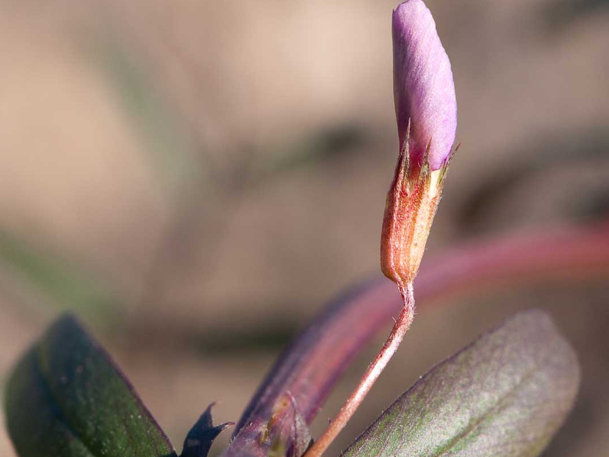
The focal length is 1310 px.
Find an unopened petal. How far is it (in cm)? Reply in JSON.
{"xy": [422, 85], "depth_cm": 5.0}
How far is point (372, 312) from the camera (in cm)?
6.7
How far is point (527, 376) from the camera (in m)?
0.058
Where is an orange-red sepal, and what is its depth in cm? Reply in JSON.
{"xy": [408, 216], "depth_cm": 5.4}
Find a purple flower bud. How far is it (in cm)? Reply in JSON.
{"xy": [417, 139], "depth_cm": 5.2}
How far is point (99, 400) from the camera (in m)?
0.057
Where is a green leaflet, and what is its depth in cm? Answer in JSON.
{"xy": [438, 450], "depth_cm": 5.4}
